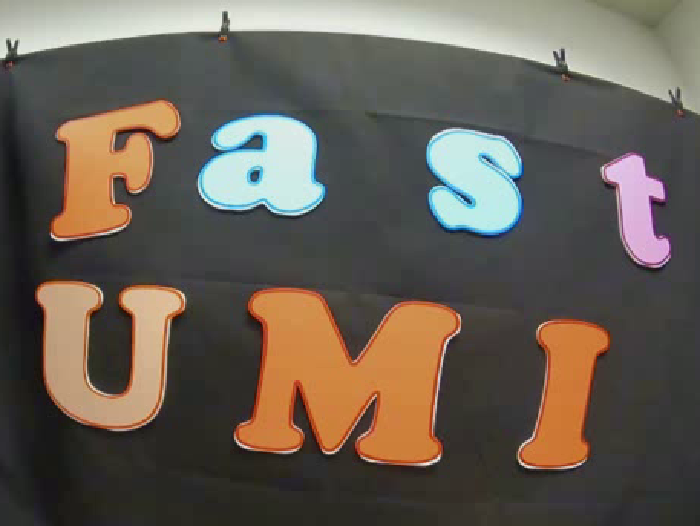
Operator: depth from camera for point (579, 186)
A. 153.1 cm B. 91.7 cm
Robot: B
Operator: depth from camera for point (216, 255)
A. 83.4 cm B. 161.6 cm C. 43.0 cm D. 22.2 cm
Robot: A
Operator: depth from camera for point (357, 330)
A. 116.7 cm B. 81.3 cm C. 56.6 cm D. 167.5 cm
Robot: B
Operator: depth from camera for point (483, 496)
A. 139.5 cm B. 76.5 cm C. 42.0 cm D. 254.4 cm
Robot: B
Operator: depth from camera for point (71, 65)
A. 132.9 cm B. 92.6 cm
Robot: B
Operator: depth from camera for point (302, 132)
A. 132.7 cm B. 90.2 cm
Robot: B
